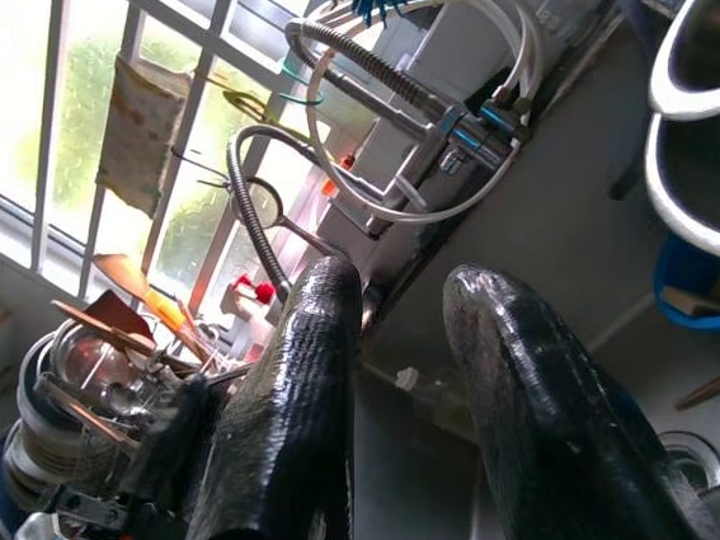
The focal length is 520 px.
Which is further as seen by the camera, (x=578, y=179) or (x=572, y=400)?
(x=578, y=179)

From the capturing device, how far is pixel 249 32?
64.0 cm

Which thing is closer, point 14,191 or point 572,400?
point 572,400

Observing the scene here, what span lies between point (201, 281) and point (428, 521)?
20.27 inches

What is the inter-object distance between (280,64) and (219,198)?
0.265 metres

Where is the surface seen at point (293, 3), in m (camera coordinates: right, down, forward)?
(-0.083, -0.334, 0.613)

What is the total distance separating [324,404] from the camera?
0.062 metres

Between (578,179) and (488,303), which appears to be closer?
(488,303)

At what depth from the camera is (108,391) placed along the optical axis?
0.771 m

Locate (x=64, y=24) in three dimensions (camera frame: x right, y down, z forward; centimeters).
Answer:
(-41.4, -34.3, 68.5)

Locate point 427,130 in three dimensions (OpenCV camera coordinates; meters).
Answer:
(0.070, -0.147, 0.520)

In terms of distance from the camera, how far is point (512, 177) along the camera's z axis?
0.507 meters

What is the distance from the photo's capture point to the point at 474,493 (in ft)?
2.130

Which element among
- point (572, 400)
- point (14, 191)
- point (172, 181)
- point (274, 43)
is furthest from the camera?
point (14, 191)

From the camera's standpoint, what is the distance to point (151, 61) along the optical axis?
672 mm

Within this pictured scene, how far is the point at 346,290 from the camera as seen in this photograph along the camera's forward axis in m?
0.084

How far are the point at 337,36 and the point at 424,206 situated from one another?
0.199m

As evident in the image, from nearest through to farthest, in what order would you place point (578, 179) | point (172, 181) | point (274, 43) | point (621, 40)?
point (621, 40) < point (578, 179) < point (274, 43) < point (172, 181)

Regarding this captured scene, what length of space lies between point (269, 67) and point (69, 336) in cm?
57.7

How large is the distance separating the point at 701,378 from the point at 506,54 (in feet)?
1.154

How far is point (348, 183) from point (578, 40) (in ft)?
0.909

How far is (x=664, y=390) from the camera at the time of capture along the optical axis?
0.470 m

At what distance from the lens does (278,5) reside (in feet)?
2.032
